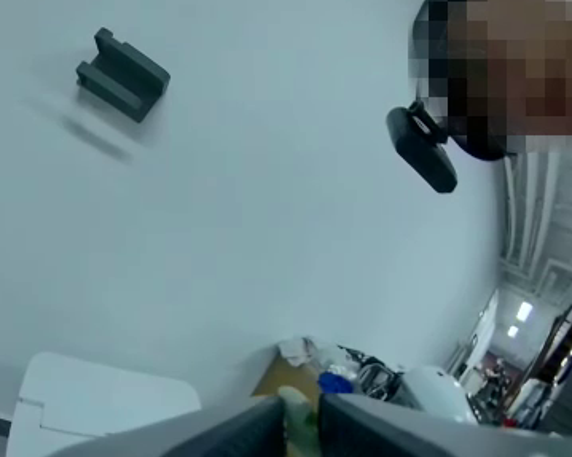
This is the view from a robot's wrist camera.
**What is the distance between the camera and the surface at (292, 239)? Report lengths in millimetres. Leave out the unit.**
766

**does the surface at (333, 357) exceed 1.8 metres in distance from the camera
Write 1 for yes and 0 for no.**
0

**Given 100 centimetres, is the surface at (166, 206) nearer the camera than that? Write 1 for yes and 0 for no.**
1

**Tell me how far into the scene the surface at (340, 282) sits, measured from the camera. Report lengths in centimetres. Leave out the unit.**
93

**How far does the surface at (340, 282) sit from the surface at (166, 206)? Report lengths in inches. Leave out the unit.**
27

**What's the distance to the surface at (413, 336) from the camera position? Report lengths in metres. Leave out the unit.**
1.56

